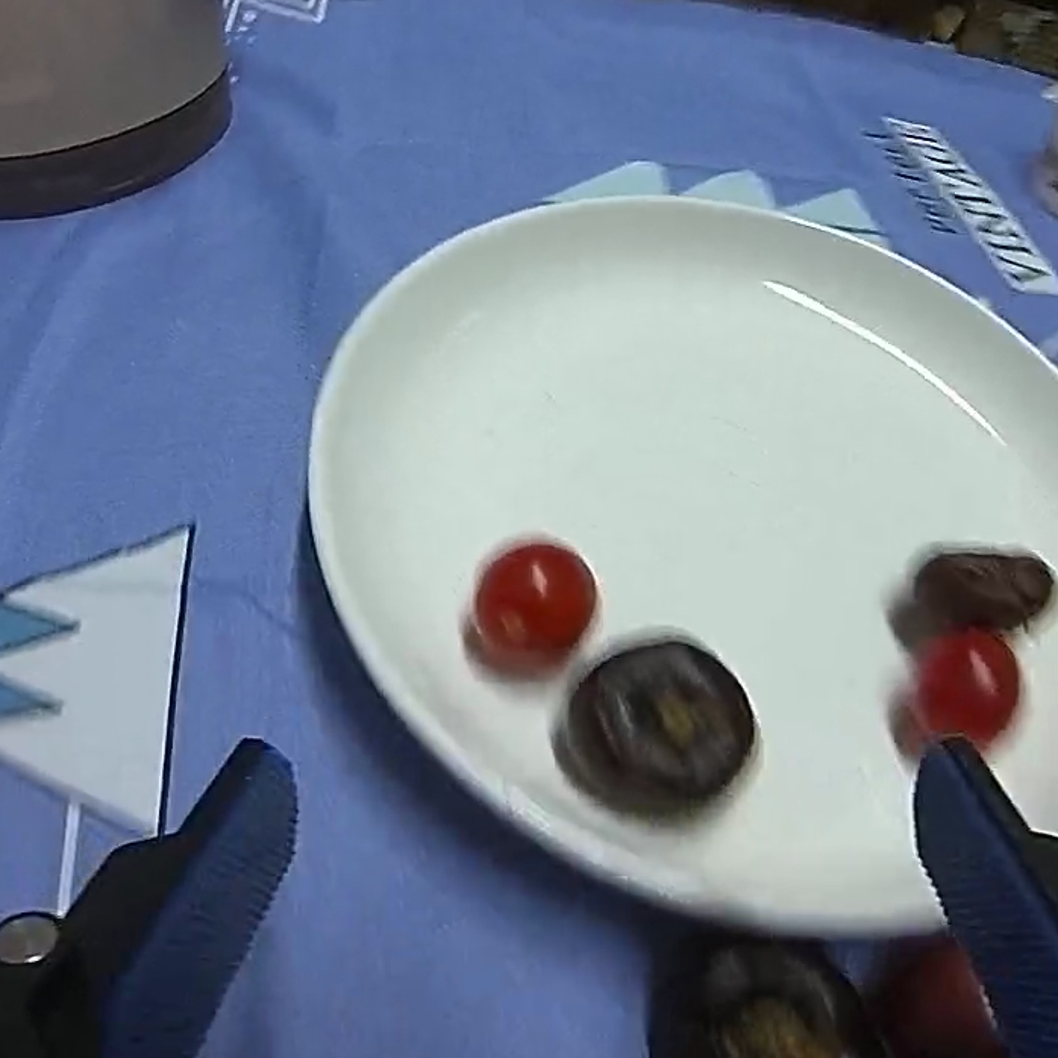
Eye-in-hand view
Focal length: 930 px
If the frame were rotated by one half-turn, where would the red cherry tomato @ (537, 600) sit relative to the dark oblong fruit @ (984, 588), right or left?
right
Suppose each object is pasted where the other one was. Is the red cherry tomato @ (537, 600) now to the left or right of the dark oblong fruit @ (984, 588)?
right
